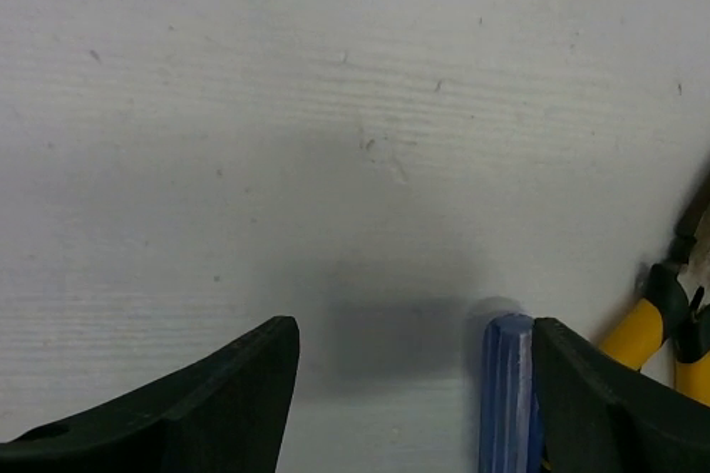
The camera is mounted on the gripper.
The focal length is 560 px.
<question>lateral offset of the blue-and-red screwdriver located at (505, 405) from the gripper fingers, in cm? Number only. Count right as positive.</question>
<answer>+2.8</answer>
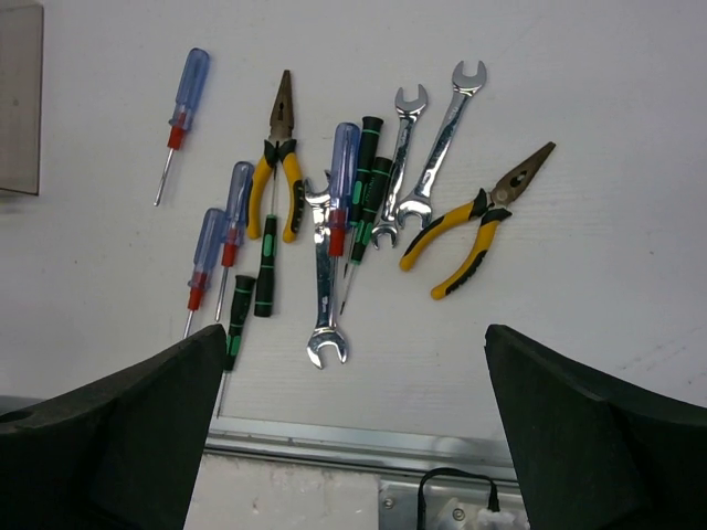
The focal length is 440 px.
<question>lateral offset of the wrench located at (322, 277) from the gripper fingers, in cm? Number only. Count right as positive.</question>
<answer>-3.0</answer>
